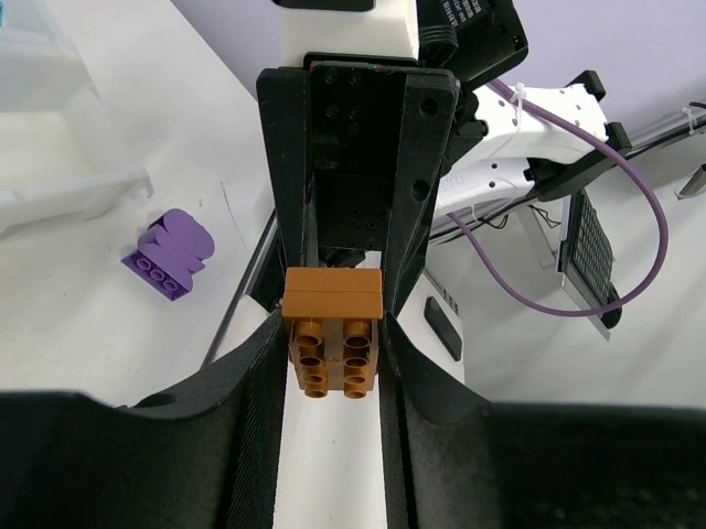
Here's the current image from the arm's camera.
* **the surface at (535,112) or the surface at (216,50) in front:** the surface at (535,112)
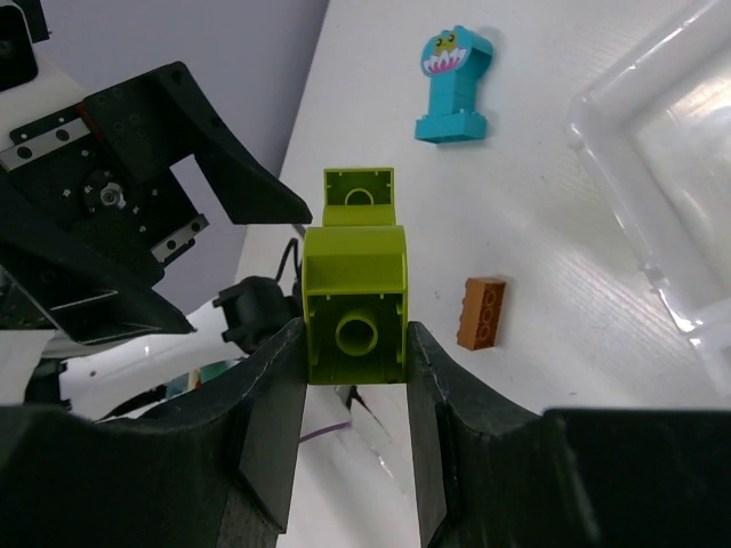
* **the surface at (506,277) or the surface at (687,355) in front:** the surface at (687,355)
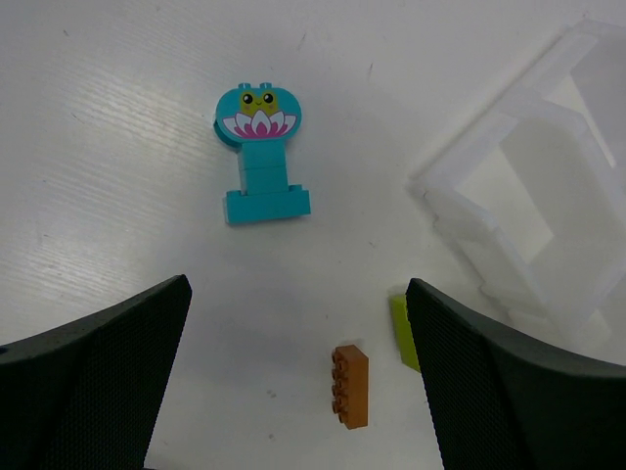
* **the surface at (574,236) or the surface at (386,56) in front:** the surface at (386,56)
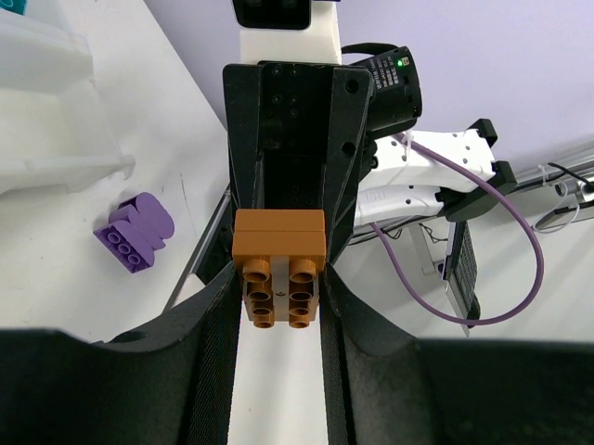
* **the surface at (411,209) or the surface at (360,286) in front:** the surface at (411,209)
